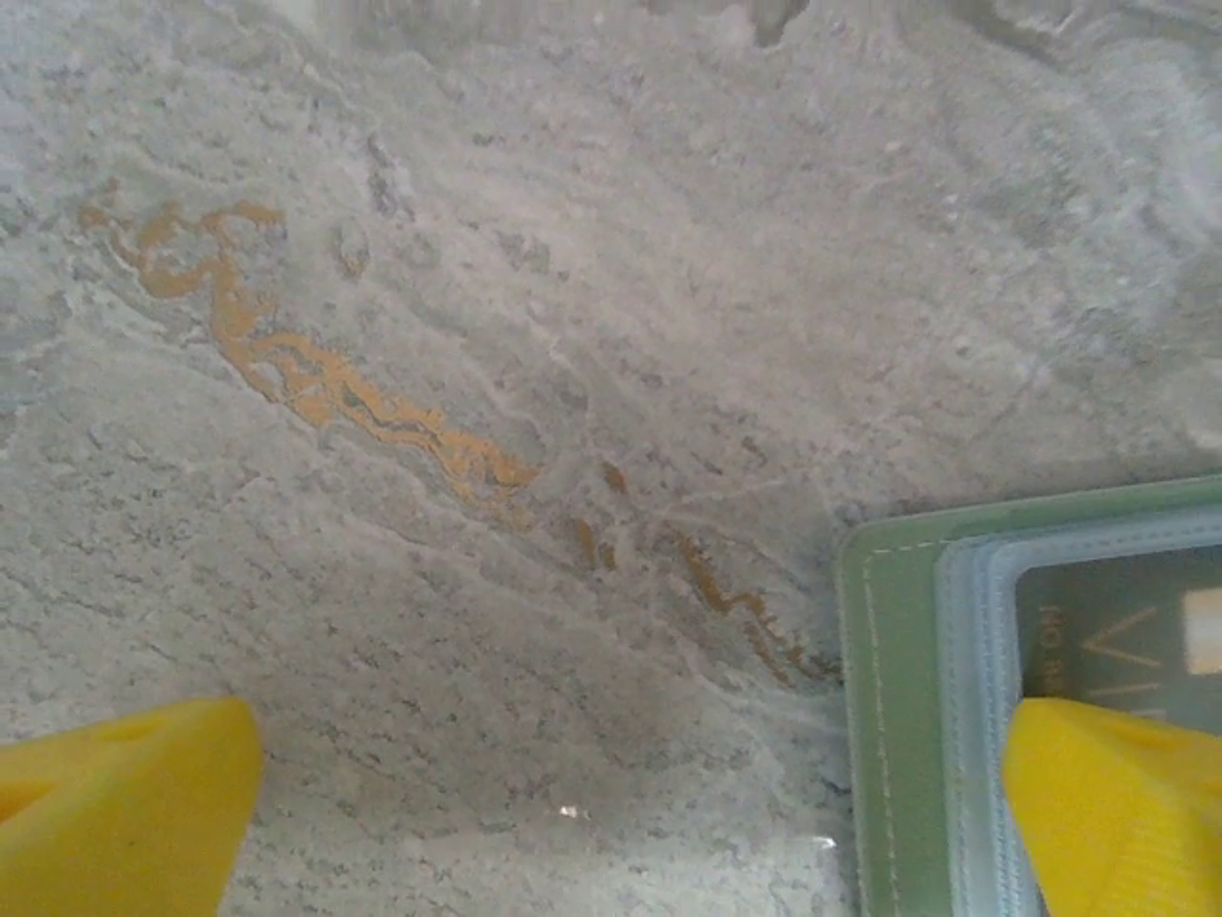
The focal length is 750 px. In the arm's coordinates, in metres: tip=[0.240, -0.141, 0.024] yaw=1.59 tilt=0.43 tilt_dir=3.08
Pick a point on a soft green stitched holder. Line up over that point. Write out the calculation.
Soft green stitched holder: pixel (888, 558)
Spot straight below the gripper: (627, 707)
Offset right in the picture ≈ 0.034 m
Offset up in the picture ≈ 0.021 m
Picture right, in the arm's axes = (cos(yaw), sin(yaw)) = (cos(1.59), sin(1.59)) = (-0.019, 1.000)
Picture up, in the arm's axes = (-sin(yaw), cos(yaw)) = (-1.000, -0.019)
Move = offset right × picture right + offset up × picture up = 0.034 × (-0.019, 1.000) + 0.021 × (-1.000, -0.019) = (-0.022, 0.034) m
New position = tip + move = (0.240, -0.141) + (-0.022, 0.034) = (0.218, -0.107) m
Length of the move = √((-0.022)² + 0.034²) = 0.040 m
Lined up before the move (within 0.02 m)? 0.040 ≥ 0.02, so no
